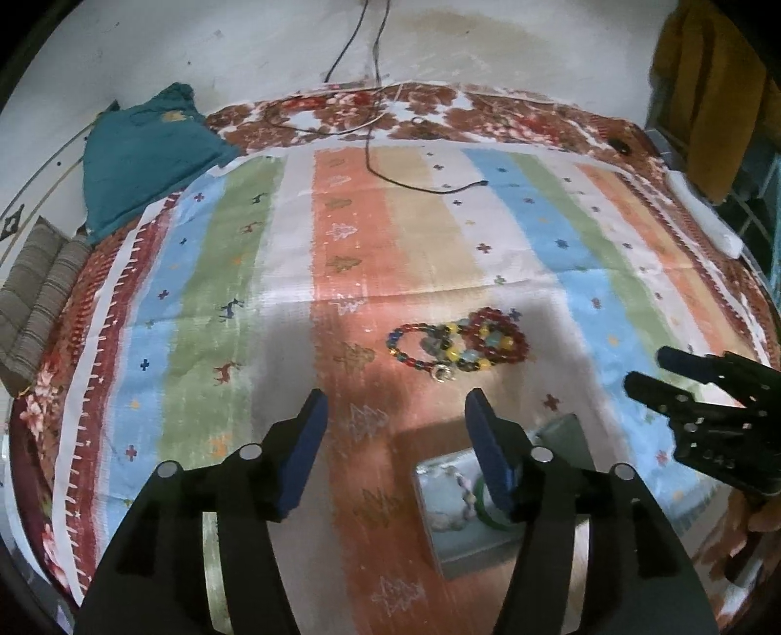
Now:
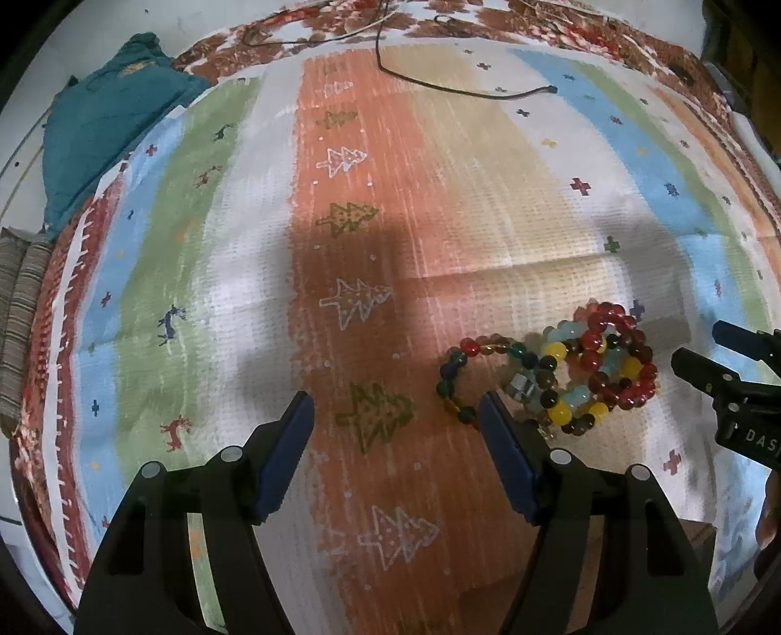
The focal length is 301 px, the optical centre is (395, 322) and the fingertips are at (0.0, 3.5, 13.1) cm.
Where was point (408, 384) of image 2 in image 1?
[373, 343]
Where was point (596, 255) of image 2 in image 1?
[486, 285]
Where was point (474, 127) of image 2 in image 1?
[422, 213]
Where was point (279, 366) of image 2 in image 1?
[301, 334]
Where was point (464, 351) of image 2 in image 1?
[403, 329]
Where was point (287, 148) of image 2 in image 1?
[307, 219]
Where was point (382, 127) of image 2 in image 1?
[366, 212]
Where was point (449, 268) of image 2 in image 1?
[398, 291]
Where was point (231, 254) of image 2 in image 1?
[276, 275]
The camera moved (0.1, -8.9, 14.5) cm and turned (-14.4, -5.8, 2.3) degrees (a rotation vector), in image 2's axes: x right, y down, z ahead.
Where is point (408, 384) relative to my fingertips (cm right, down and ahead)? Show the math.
In image 1: (373, 343)
Lens distortion: small
Without the rotation = (373, 343) rotated by (14.4, 5.8, -2.3) degrees = (403, 267)
Parallax in y = 267 - 384 = -117 px
Pixels from centre = 267 - 322 = -55 px
Depth = (focal length * move down - pixels from centre * move ahead) / parallax = (301 * (-8.9) - (-55) * 14.5) / (-117) = (-2678.9 - (-797.5)) / (-117) = -1881.4 / (-117) = 16.1 cm
Right of the camera = (x - centre x) * depth / focal length = (408 - 395) * 16.1 / 301 = 0.7 cm
Down from the camera = (y - centre y) * depth / focal length = (384 - 322) * 16.1 / 301 = 3.3 cm
Offset = (right, down, depth) - fingertips = (0.7, 3.3, 16.1) - (0.0, 3.5, 13.1) = (0.7, -0.2, 3.0) cm
Between the fingers? no
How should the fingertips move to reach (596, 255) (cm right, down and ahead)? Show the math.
In image 1: (486, 285)
Lens distortion: too large to triangulate
Estimated depth: about 17.6 cm
Right of the camera: about 14.3 cm
Down from the camera: about -4.8 cm
Offset = (right, down, depth) - fingertips = (14.3, -4.8, 17.6) - (0.0, 3.5, 13.1) = (14.3, -8.3, 4.5) cm
Between the fingers? no
